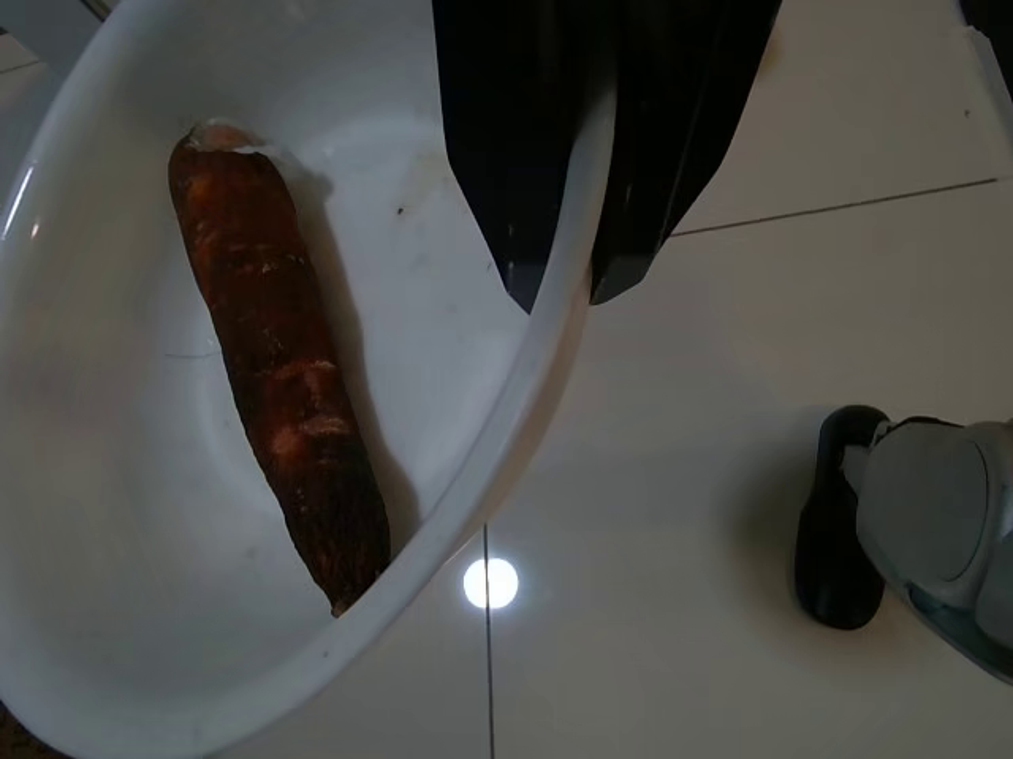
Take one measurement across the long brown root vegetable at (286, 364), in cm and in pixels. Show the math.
Actual size ≈ 2.4 cm
Edges: (230, 383), (335, 349)
Size in the image = √((335 − 230)² + (383 − 349)²) = 110 px
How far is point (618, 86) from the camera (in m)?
0.065
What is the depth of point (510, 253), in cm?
8.0
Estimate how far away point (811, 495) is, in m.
0.552
